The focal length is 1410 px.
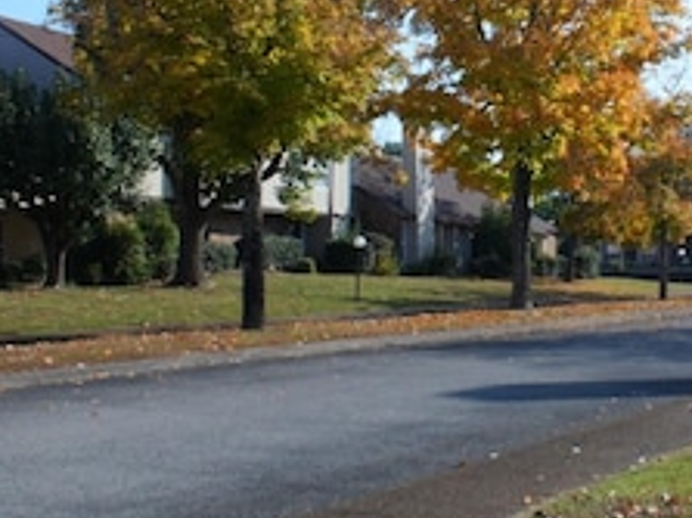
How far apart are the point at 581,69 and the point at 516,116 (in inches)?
79.6

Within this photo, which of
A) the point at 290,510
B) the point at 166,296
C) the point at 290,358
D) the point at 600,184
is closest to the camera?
the point at 290,510

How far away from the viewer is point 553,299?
41.8 metres

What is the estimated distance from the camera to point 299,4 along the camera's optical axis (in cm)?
2425

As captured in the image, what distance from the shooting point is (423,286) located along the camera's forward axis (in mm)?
43573

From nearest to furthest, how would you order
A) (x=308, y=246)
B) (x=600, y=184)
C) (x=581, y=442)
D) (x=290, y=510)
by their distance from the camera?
1. (x=290, y=510)
2. (x=581, y=442)
3. (x=600, y=184)
4. (x=308, y=246)

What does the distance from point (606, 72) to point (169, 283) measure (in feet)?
47.2

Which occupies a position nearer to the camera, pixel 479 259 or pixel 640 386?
pixel 640 386

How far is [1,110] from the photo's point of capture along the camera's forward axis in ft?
121

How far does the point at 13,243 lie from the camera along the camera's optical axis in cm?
4298

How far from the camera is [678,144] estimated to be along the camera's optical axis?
42778 millimetres

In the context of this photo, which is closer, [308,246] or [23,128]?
[23,128]

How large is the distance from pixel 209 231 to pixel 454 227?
64.5 feet

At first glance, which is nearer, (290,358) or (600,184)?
(290,358)

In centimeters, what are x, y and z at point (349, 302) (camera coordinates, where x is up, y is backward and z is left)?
(-111, -3659, -12)

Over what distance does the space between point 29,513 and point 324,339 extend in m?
13.7

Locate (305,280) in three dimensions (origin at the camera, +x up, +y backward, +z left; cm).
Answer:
(-63, -4145, 111)

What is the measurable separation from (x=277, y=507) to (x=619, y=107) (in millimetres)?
22808

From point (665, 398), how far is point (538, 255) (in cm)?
4992

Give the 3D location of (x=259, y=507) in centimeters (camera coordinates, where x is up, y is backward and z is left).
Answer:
(-170, -985, 58)

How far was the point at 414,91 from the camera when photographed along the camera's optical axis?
101ft

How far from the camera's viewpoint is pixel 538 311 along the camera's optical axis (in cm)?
3221

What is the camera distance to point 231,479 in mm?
10920
